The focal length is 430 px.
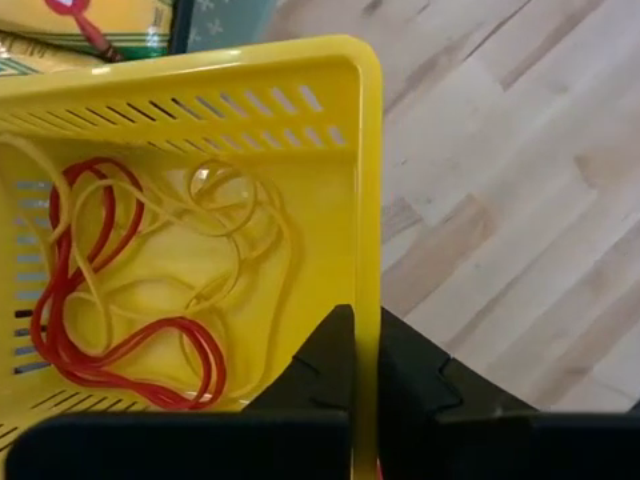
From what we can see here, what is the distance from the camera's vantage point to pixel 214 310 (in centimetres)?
15.7

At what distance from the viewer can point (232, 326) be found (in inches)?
6.10

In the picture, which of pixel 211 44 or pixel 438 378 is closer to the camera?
pixel 438 378

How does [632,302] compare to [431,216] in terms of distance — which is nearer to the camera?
[431,216]

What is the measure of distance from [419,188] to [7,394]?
310 millimetres

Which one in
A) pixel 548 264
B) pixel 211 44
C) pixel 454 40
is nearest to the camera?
pixel 211 44

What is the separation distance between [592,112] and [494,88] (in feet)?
0.325

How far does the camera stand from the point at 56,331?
0.548ft

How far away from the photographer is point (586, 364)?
0.410 m

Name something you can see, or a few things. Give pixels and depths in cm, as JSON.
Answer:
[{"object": "yellow bin", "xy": [156, 228], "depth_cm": 16.2}]

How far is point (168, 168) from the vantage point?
0.157 meters

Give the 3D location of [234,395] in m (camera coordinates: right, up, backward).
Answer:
(-0.030, -0.055, -0.151)

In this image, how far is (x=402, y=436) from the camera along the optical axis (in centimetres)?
7.1

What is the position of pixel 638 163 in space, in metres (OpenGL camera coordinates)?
(0.297, 0.072, -0.400)

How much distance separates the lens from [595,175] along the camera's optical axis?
15.54 inches

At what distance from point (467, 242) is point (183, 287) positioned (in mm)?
286

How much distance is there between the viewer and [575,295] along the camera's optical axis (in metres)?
0.402

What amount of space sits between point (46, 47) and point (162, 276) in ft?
0.867
